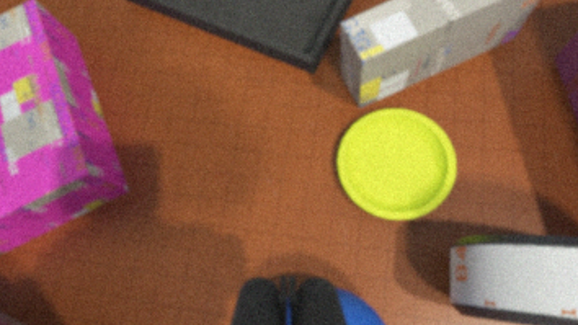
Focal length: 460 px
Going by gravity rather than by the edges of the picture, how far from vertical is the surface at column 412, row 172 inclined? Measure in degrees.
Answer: 90 deg
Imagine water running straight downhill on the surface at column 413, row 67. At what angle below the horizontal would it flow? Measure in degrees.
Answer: 90 deg
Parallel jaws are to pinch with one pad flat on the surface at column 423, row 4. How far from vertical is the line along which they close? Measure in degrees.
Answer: 0 deg
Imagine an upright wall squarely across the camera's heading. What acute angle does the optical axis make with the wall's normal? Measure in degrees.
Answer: 73 deg
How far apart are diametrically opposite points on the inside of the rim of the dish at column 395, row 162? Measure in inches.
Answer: 2 inches
